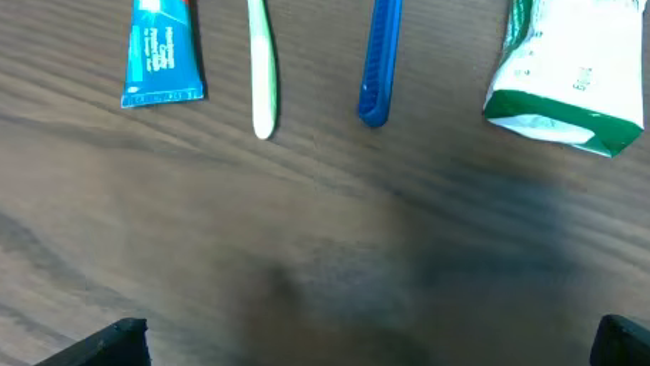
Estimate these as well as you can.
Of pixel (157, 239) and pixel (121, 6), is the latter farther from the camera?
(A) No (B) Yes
(B) Yes
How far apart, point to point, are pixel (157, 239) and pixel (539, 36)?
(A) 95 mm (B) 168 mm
(B) 168 mm
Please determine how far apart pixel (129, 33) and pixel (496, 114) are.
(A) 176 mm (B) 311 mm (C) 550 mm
(A) 176 mm
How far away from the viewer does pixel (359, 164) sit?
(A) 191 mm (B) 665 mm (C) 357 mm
(A) 191 mm
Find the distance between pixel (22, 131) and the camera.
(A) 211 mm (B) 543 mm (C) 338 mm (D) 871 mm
(A) 211 mm
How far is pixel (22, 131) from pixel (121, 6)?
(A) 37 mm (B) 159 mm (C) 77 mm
(C) 77 mm
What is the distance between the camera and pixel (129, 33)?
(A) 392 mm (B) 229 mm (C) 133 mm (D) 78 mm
(B) 229 mm
